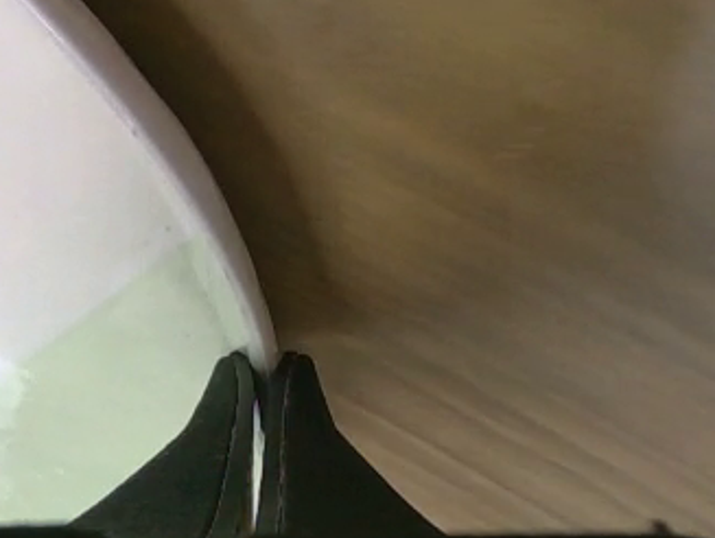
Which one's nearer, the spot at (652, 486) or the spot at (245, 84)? the spot at (245, 84)
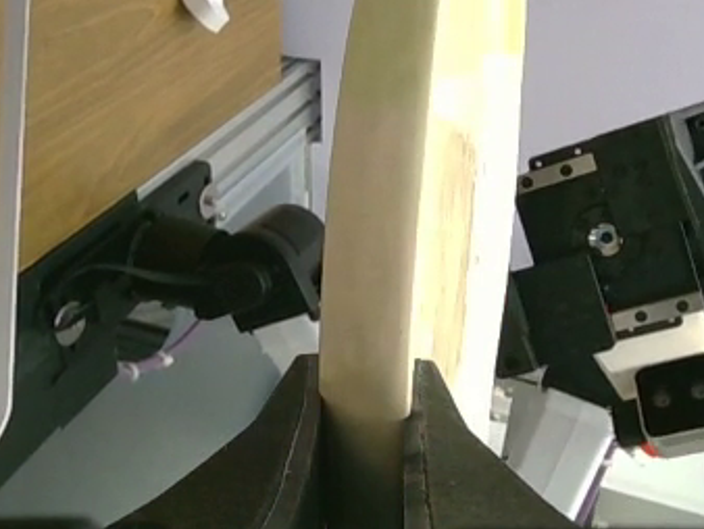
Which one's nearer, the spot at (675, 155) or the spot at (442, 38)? the spot at (442, 38)
